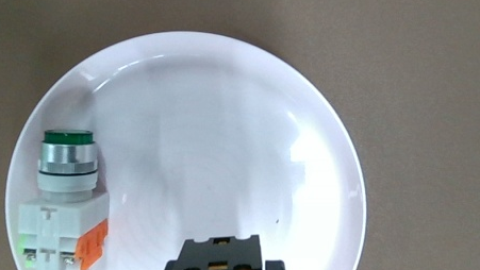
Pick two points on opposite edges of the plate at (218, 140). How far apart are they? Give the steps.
Physical span: about 17.8 cm
Edge pixels: (7, 193), (356, 160)
Span in the image = sqrt((356 - 7)^2 + (193 - 160)^2) = 351 px
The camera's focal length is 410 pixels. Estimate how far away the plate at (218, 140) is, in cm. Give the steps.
Distance from the camera = focal length * physical span / span in the image = 410 * 17.8 / 351 = 20.8 cm
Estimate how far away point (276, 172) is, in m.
0.223
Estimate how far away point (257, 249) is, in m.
0.145
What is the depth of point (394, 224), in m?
0.229
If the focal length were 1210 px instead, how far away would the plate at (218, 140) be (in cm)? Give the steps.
Distance from the camera = focal length * physical span / span in the image = 1210 * 17.8 / 351 = 61.4 cm
